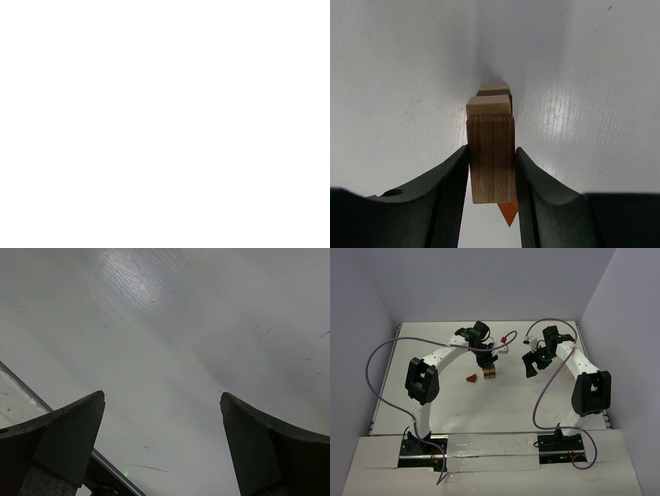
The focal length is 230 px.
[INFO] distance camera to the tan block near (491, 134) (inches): 5.6
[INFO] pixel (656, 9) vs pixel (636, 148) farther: pixel (636, 148)
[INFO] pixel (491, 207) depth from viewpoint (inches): 11.0
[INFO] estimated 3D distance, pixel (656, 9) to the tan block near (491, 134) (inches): 8.2
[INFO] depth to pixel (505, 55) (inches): 8.9
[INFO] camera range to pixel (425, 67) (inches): 9.1
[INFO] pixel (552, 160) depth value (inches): 10.2
